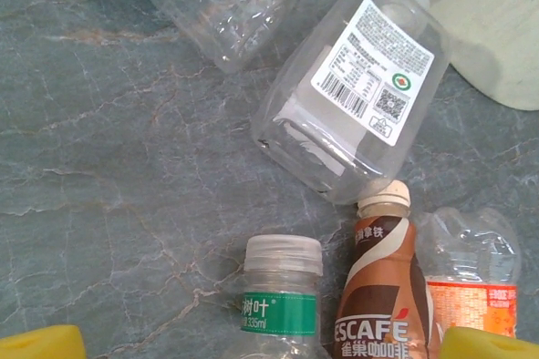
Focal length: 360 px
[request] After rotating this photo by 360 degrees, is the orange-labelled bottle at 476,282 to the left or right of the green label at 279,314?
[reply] right
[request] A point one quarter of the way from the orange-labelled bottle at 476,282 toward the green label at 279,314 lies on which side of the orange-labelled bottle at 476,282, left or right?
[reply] left
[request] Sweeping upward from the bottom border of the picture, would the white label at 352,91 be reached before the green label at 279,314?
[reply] no
